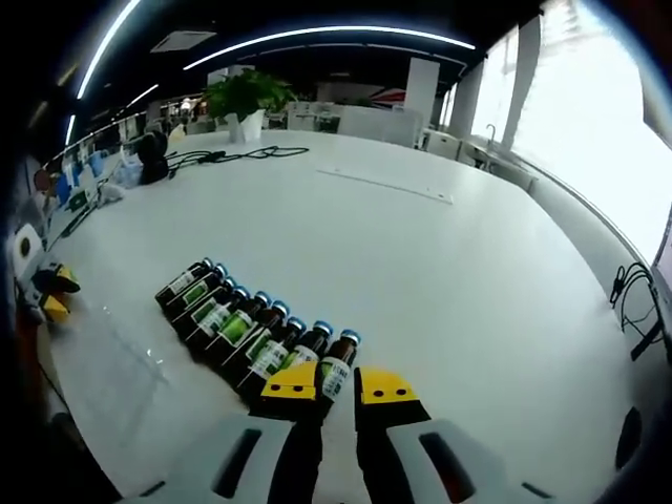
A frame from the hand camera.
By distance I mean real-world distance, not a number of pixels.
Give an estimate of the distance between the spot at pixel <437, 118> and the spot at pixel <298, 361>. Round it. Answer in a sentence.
distance from the spot at pixel <437, 118> to the spot at pixel <298, 361> is roughly 6.01 m
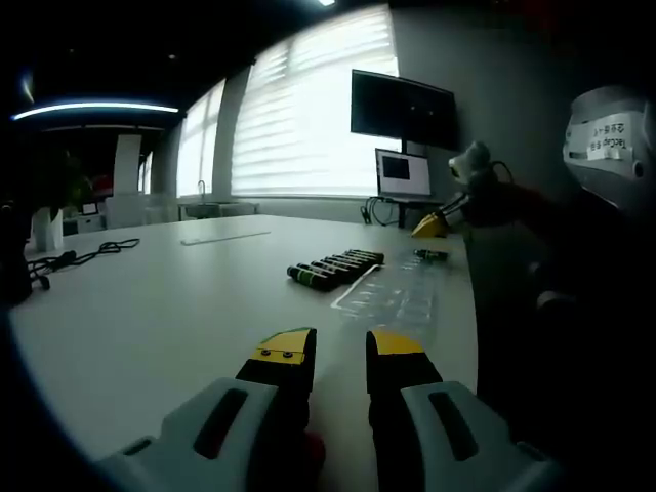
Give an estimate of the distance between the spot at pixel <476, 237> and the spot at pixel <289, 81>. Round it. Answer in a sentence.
distance from the spot at pixel <476, 237> to the spot at pixel <289, 81> is roughly 2.05 m
